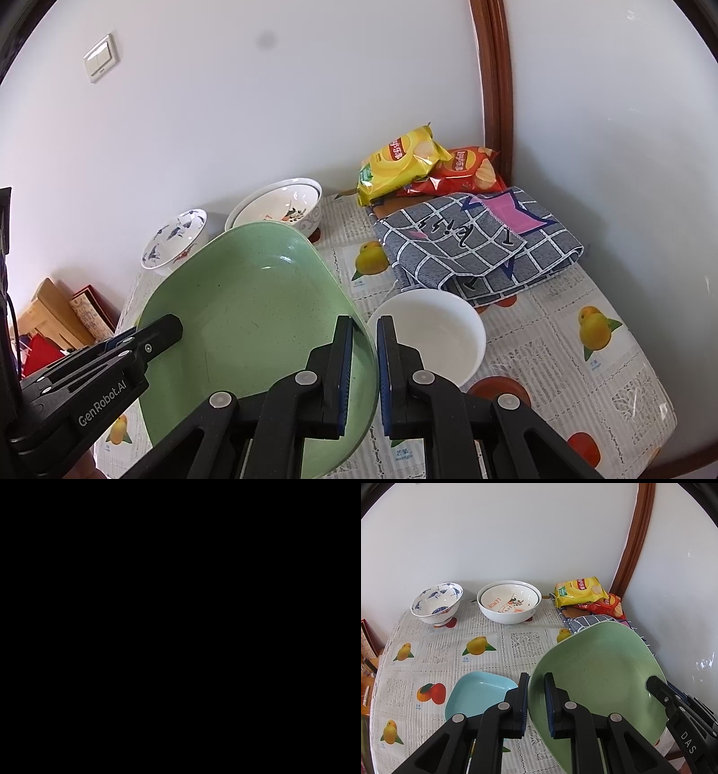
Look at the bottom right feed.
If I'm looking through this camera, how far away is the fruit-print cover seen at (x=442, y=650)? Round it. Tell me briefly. About 33 centimetres from the camera.
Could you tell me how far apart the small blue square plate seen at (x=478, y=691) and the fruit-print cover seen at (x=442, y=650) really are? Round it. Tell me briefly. roughly 16 centimetres
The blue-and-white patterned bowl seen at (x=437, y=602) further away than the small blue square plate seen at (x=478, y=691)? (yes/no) Yes.
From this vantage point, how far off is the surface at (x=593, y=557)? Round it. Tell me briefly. Maybe 55 centimetres.
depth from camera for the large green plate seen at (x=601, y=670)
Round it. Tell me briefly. Looks like 14 centimetres.
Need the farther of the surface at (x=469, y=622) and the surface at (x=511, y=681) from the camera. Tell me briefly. The surface at (x=469, y=622) is farther.
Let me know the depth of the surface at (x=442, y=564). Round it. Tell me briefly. Roughly 40 centimetres from the viewpoint.
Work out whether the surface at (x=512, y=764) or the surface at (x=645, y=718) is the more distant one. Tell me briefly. I'd go with the surface at (x=512, y=764).
